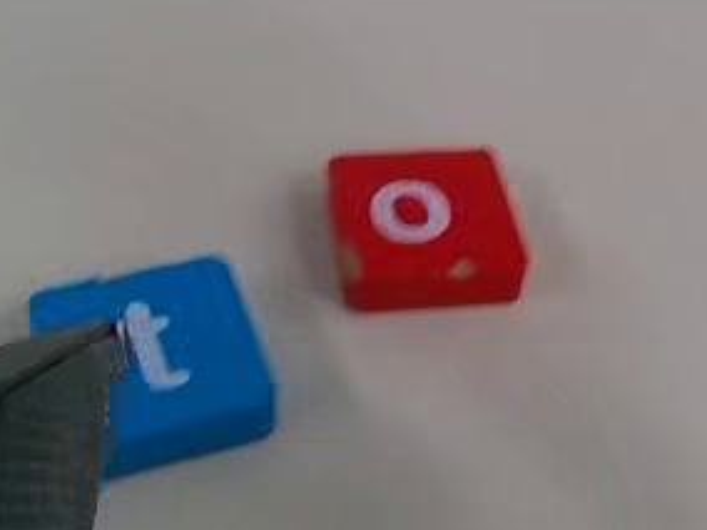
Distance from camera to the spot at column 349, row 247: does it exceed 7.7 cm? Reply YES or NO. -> YES
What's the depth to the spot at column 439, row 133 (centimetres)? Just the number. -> 22.1
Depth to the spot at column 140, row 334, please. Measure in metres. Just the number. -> 0.161
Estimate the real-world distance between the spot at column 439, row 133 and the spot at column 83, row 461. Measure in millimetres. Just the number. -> 144
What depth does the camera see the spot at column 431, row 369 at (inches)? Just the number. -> 7.0
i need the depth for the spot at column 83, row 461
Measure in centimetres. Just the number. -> 9.3
